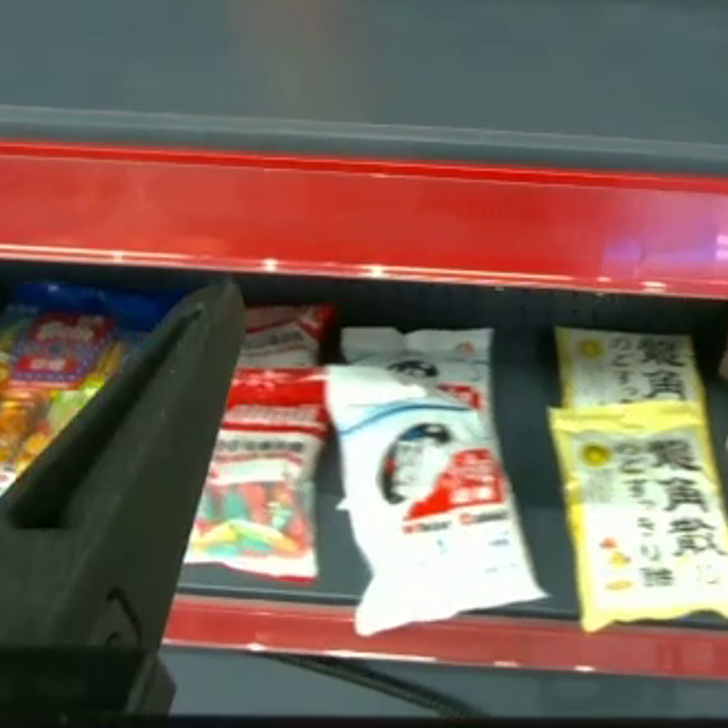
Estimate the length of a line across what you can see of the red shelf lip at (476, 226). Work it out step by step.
Real size ≈ 3.8 cm
Edge pixels: (474, 283), (480, 167)
Size in pixels = √((480 − 474)² + (283 − 167)²) = 116 px
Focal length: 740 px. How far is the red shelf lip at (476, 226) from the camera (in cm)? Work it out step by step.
Depth = focal length × real size / size in pixels = 740 × 3.8 / 116 = 24.2 cm
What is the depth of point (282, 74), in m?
0.27
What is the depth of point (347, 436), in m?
0.57
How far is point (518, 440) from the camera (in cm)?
64.6
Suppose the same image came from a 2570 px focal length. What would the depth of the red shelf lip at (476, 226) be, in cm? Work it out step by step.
Depth = focal length × real size / size in pixels = 2570 × 3.8 / 116 = 84.2 cm
